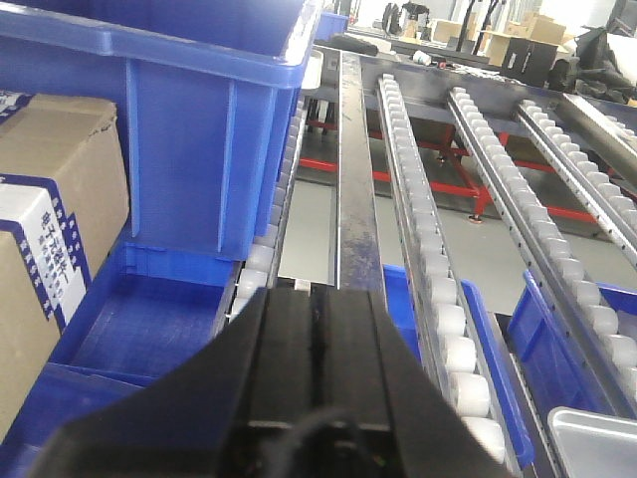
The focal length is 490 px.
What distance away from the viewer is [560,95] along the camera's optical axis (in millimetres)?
1030

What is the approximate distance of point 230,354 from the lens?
0.280 ft

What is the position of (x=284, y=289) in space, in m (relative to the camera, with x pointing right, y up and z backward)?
(-0.005, -0.017, -0.113)

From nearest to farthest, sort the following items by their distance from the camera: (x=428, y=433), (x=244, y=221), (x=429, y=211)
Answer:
(x=428, y=433), (x=244, y=221), (x=429, y=211)

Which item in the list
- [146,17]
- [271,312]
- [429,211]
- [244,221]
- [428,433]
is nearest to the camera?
[428,433]

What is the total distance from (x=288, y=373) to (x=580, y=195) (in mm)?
796

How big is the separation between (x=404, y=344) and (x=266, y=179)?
285 millimetres

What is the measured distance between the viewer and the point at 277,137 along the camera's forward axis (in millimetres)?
351

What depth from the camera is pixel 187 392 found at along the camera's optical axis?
2.87 inches

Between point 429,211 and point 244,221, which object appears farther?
point 429,211

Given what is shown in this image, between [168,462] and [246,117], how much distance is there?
0.28 meters

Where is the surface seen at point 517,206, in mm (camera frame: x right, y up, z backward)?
(255, 11, -603)

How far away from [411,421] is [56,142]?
25.8cm

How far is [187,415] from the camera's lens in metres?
0.07

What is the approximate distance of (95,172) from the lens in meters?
0.29

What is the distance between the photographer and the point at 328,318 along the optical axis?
0.335 feet

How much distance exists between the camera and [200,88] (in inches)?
12.10

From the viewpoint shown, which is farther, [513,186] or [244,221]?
[513,186]

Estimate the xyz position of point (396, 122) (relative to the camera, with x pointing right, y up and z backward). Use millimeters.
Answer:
(148, 154, -819)

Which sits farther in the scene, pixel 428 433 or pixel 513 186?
pixel 513 186

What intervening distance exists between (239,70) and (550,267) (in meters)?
0.38

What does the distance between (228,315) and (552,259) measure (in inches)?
13.01

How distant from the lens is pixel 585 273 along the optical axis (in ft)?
1.60
